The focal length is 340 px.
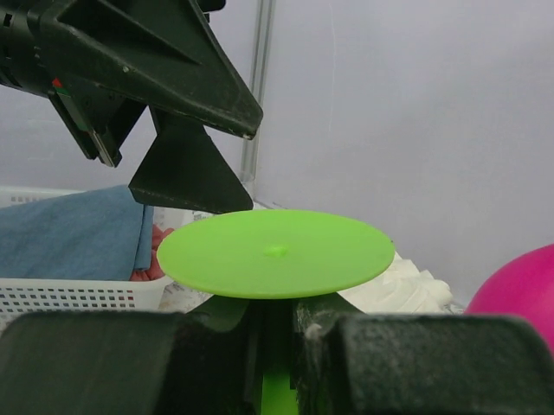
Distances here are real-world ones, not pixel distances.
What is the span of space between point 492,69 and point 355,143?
271 millimetres

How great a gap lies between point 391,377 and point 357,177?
72.8cm

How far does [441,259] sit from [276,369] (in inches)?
25.24

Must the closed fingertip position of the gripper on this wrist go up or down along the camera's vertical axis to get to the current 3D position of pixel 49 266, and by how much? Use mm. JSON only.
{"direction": "down", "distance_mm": 57}

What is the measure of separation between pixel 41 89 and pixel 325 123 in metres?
0.643

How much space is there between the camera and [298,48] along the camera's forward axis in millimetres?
762

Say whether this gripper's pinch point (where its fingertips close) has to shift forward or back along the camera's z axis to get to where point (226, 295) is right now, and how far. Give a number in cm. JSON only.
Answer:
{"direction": "back", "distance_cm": 6.4}

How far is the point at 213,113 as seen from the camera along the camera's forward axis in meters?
0.130

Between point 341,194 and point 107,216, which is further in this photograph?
point 341,194

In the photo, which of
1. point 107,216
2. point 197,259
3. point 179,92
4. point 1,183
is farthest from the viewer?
point 1,183

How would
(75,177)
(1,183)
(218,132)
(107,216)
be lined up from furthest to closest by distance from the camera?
(218,132), (75,177), (1,183), (107,216)

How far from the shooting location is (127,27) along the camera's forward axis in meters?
0.132

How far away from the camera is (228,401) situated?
41mm

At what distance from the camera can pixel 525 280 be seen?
212mm

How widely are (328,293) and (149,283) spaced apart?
34.2 cm

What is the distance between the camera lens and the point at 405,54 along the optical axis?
60.9cm

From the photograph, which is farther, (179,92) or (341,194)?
(341,194)

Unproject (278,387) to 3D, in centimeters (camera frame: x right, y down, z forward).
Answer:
(-0.1, 5.0, 9.6)

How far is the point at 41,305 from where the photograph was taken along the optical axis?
0.386 meters

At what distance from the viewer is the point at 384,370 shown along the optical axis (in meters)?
0.031

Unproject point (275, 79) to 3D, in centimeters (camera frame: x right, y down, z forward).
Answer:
(-1.1, -32.1, 82.6)

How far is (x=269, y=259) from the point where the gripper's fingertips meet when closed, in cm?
4.7

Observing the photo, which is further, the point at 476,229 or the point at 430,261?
the point at 430,261

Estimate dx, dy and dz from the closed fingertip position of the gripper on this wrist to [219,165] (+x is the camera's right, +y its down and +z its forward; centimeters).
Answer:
(-3.7, -4.7, 6.3)

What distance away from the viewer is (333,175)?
30.57 inches

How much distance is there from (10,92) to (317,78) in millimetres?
560

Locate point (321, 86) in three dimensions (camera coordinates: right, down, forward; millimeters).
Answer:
(91, -275, 742)
